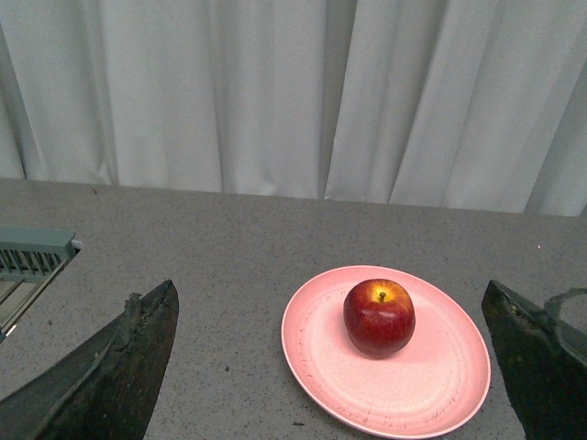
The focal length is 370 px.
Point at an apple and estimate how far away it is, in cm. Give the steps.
Location: (379, 317)
Edge pixels: (371, 278), (387, 356)
Apparent size = sqrt((387 - 371)^2 + (356 - 278)^2) = 80 px
Real size ≈ 8.3 cm
Distance = focal length * real size / apparent size = 370 * 8.3 / 80 = 38.4 cm
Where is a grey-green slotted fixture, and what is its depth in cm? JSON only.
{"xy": [33, 257], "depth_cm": 57.7}
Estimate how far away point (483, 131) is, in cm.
63.2
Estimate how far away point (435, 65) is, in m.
0.561
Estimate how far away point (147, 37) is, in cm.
57.5
